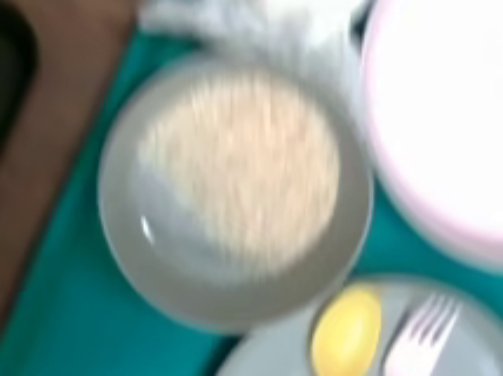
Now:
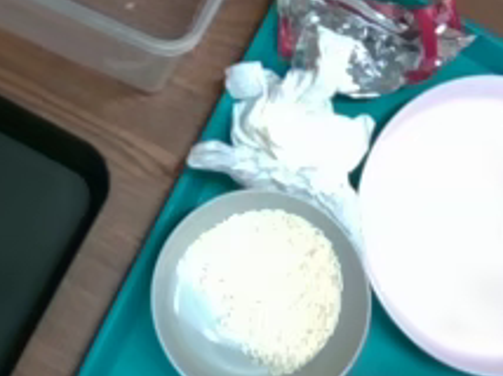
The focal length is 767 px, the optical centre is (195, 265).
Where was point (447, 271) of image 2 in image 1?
[471, 142]
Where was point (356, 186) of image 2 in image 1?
[358, 42]
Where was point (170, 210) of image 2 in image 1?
[120, 81]
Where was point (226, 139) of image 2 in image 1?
out of view
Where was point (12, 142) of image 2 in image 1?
out of view
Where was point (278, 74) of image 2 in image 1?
out of view
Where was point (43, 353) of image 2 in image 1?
out of view
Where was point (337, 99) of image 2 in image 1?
out of view
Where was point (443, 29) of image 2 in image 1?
out of view
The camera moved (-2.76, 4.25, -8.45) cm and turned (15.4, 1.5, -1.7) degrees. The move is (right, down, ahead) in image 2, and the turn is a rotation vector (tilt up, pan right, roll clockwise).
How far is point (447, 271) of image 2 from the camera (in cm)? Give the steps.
Same point in image 1: (471, 142)
Lens distortion: small
Corrected for the turn = (471, 142) rotated by (-15.4, -1.5, 1.7) degrees = (447, 358)
Disparity in y = 358 - 271 = 87 px
Pixels from centre = 358 - 265 = 93 px
Depth = (focal length * move down - pixels from centre * move ahead) / disparity = (767 * 4.25 - 93 * (-8.45)) / 87 = (3259.75 - (-785.85)) / 87 = 4045.6 / 87 = 46.5 cm
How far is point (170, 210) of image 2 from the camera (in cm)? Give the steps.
Same point in image 1: (120, 81)
Lens distortion: small
Corrected for the turn = (120, 81) rotated by (-15.4, -1.5, 1.7) degrees = (104, 288)
Disparity in y = 288 - 210 = 78 px
Pixels from centre = 288 - 265 = 23 px
Depth = (focal length * move down - pixels from centre * move ahead) / disparity = (767 * 4.25 - 23 * (-8.45)) / 78 = (3259.75 - (-194.35)) / 78 = 3454.1 / 78 = 44.3 cm
